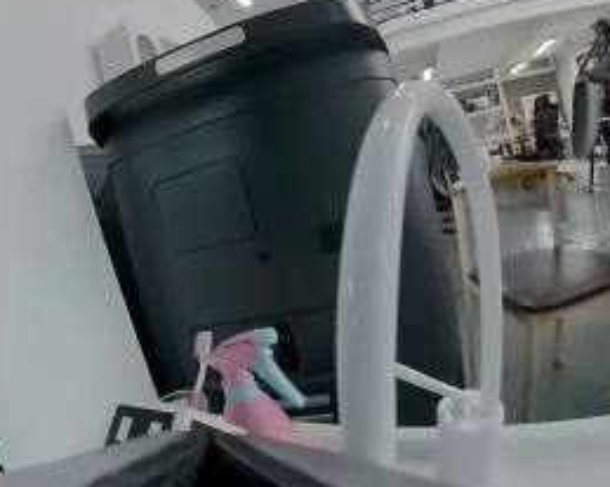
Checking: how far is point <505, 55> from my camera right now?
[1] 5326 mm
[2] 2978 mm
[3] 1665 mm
1
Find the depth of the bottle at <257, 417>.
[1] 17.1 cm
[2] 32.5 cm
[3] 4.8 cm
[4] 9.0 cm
2
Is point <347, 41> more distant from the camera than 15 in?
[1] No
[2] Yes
2
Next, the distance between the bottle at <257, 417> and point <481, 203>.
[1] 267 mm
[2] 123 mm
1
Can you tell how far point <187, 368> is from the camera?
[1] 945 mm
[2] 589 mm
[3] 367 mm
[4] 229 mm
2
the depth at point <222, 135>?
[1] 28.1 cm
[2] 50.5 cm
2
